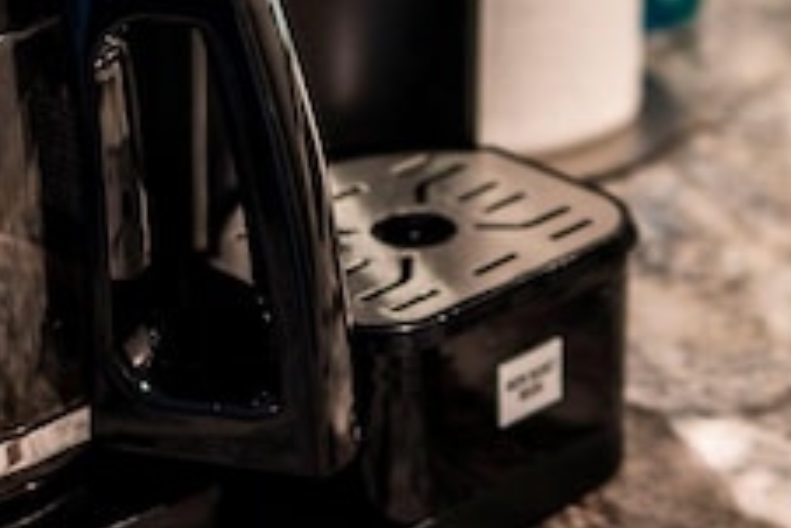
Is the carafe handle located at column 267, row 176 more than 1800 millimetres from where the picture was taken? No.
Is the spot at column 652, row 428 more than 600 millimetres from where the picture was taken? Yes.
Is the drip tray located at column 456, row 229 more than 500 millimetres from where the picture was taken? Yes.
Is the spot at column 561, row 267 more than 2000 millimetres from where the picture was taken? No.
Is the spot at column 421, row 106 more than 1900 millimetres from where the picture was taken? No.
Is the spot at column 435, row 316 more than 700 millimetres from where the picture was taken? Yes.
